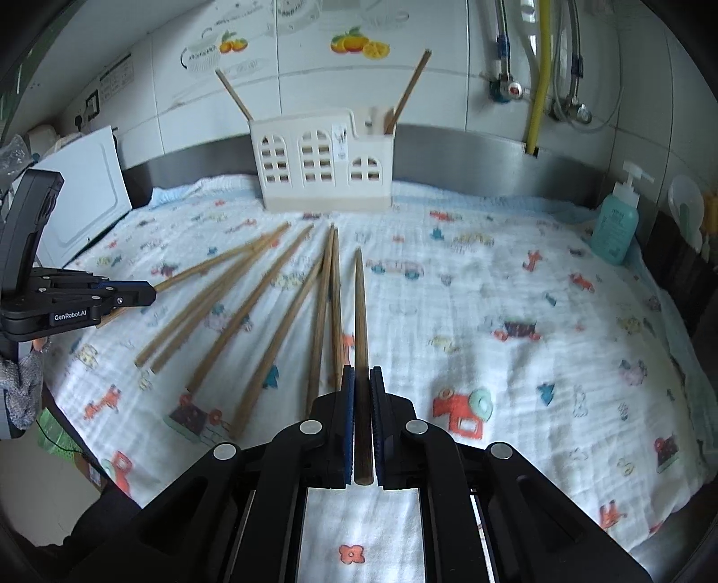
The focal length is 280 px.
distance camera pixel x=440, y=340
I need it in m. ~0.194 metres
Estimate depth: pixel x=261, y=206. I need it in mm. ~400 millimetres
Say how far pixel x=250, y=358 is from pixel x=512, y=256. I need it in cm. ~28.4 centimetres
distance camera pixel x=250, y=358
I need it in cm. ~18.4 centimetres
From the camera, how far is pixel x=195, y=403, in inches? ~6.1 inches
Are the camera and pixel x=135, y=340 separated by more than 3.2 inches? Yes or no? Yes
